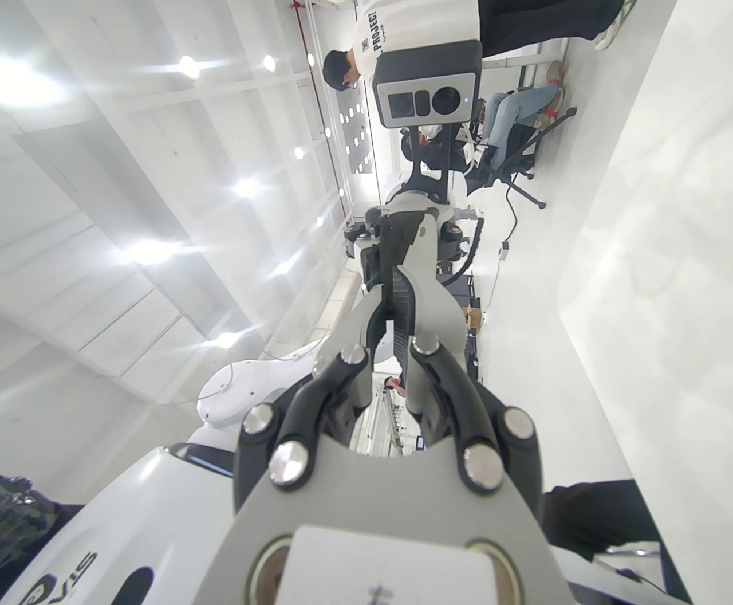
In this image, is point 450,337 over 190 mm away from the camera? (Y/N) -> N.
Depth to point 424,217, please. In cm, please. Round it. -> Approx. 14 cm.
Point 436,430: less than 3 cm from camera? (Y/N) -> N.
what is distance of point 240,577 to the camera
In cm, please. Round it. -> Approx. 5 cm.
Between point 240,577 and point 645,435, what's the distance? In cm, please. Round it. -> Approx. 35 cm.
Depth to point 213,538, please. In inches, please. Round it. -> Approx. 11 in.
